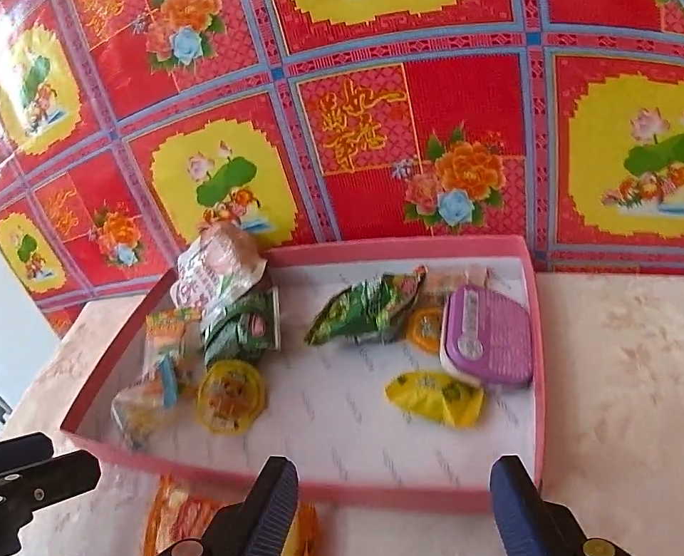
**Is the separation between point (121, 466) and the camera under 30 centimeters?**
Yes

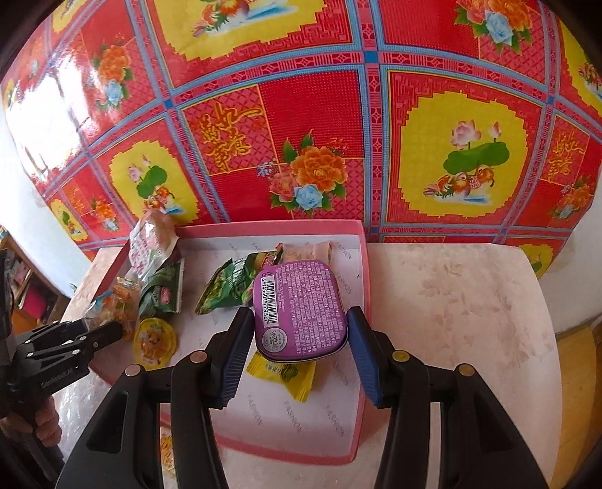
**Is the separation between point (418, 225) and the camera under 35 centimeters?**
Yes

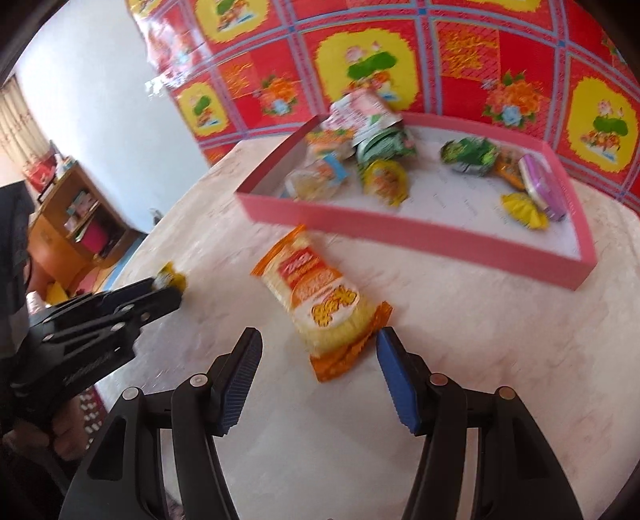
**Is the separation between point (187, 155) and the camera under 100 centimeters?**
Yes

